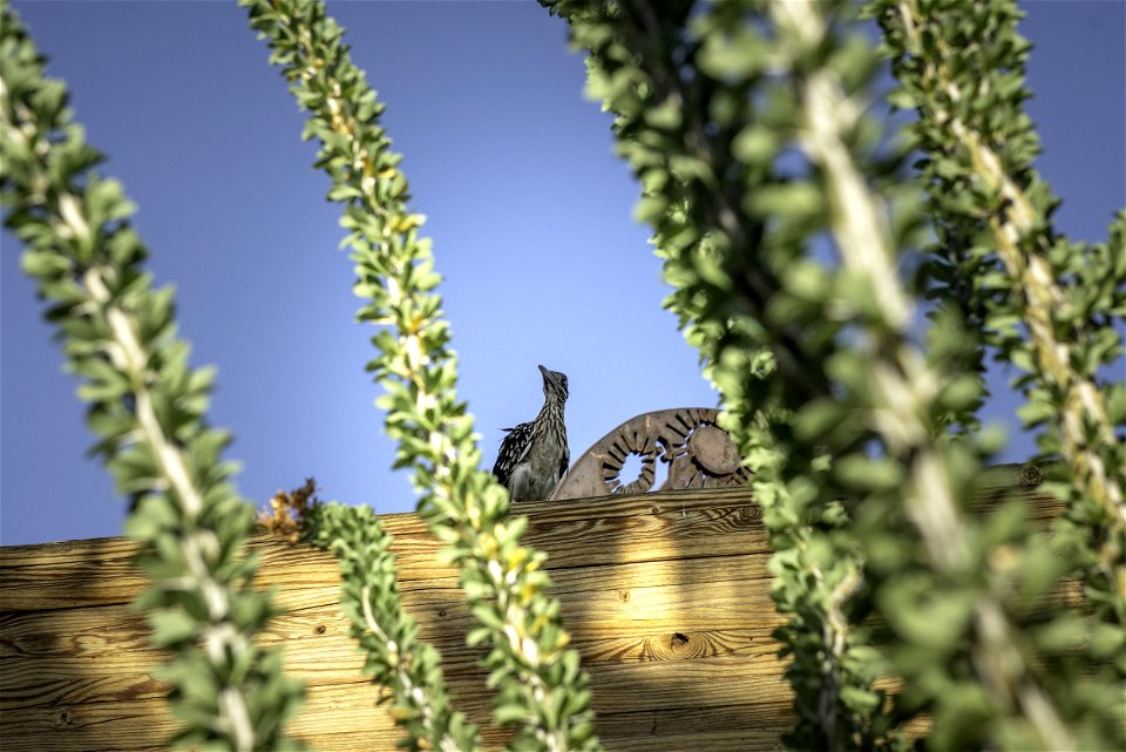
closest to lens, the metal decorative ornament @ column 653, row 445 or the greater roadrunner @ column 536, row 446:
metal decorative ornament
